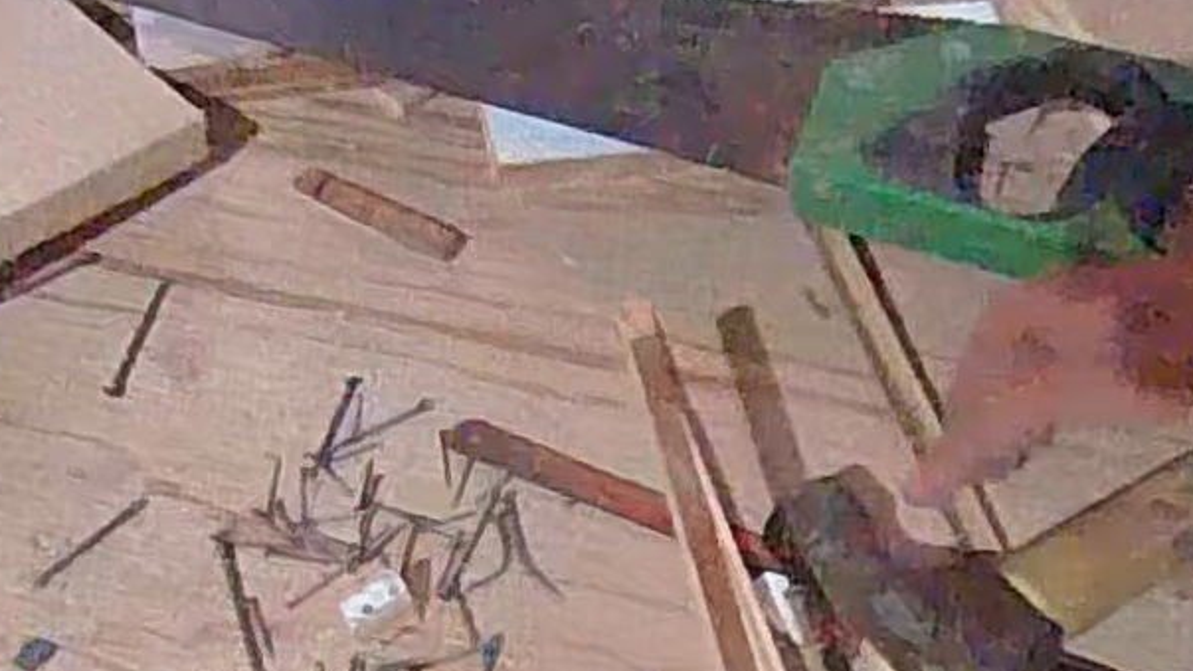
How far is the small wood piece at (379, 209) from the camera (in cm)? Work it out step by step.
Endpoints: (295, 177), (463, 250)
Physical size ≈ 6.4 cm
Apparent size = √((463 − 295)² + (250 − 177)²) = 183 px
Focal length ≈ 1370 px
Distance from the camera = focal length × physical size ÷ apparent size = 1370 × 6.4 ÷ 183 = 47.9 cm
